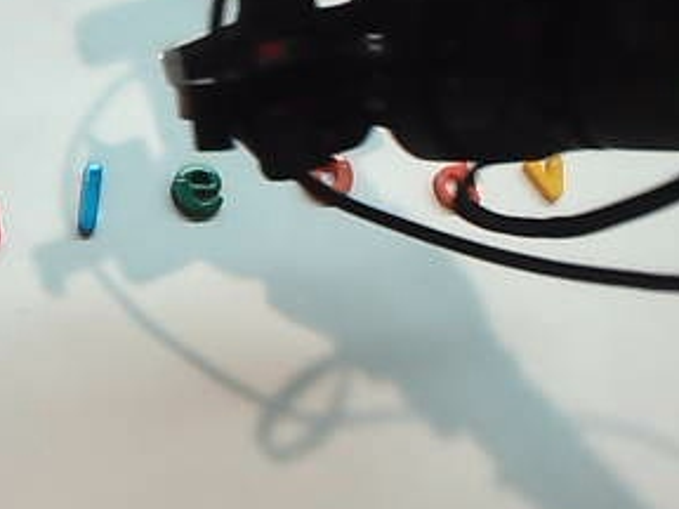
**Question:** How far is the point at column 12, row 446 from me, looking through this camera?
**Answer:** Depth: 411 mm.

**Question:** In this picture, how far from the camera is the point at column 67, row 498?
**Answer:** I'd estimate 412 mm.

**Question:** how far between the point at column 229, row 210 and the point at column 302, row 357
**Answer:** Approximately 74 mm.

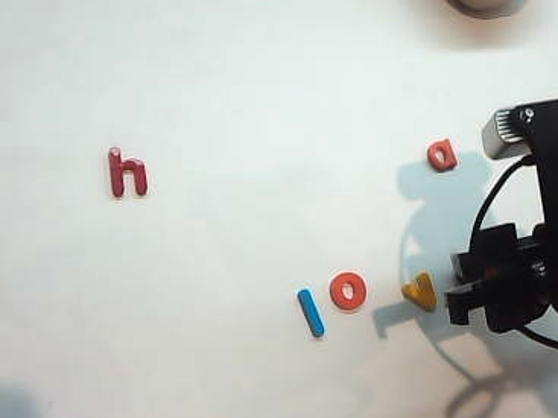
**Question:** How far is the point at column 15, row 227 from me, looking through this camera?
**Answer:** Depth: 426 mm.

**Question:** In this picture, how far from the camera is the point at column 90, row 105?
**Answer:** I'd estimate 463 mm.

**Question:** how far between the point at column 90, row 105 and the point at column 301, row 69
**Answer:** Approximately 151 mm.

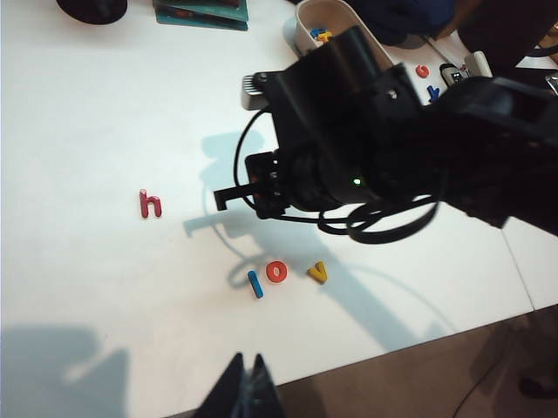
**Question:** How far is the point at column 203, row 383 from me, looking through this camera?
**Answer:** Depth: 390 mm.

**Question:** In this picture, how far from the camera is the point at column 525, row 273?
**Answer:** I'd estimate 603 mm.

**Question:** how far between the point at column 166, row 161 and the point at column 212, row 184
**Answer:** Approximately 58 mm.

